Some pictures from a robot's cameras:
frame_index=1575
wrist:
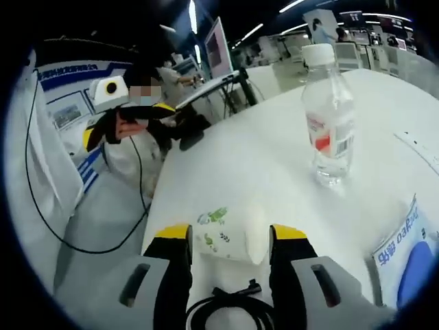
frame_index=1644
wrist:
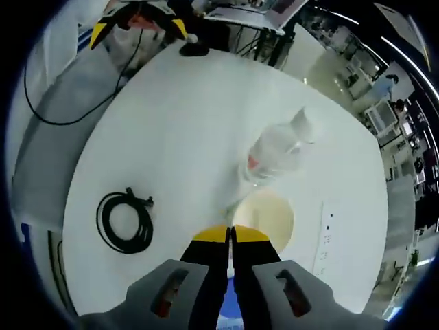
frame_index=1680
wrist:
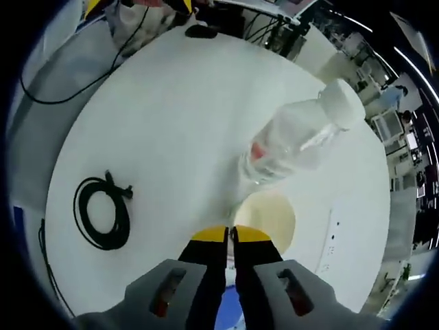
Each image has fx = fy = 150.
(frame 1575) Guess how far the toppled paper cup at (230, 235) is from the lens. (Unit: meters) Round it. about 0.12 m
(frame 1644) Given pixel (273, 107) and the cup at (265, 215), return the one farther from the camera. pixel (273, 107)
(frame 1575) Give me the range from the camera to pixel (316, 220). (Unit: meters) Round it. about 0.14 m
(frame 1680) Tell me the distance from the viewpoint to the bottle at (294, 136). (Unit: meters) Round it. about 0.10 m
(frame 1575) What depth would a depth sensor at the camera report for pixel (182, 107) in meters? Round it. about 0.47 m
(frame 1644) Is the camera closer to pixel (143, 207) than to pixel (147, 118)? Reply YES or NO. YES
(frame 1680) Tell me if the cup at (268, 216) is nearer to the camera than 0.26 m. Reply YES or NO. YES
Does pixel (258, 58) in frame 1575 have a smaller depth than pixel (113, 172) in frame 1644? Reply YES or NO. NO
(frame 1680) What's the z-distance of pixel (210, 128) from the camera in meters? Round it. about 0.23 m
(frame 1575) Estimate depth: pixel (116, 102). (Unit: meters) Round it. about 0.21 m
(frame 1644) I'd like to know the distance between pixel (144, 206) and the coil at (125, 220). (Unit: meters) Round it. about 0.05 m
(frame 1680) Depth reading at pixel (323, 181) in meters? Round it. about 0.25 m
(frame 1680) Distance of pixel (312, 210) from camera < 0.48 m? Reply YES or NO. YES
